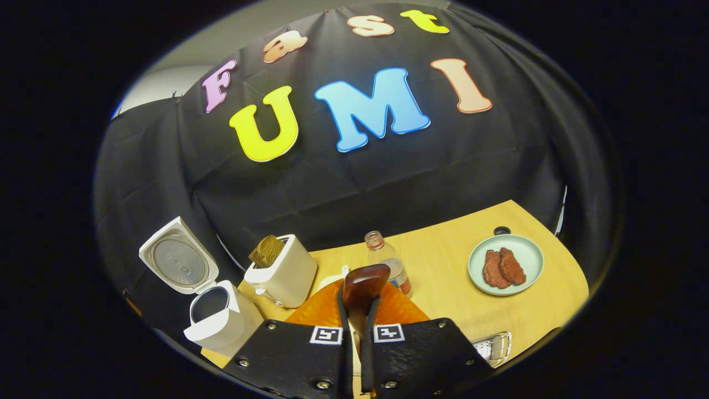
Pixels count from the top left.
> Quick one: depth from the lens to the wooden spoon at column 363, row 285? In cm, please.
roughly 9.3 cm
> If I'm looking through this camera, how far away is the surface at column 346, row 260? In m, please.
roughly 0.582 m
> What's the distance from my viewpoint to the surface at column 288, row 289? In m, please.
roughly 0.396 m
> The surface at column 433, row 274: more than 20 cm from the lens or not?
yes
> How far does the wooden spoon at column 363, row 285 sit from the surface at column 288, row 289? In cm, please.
roughly 41.0 cm
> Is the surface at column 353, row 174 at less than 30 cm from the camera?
no
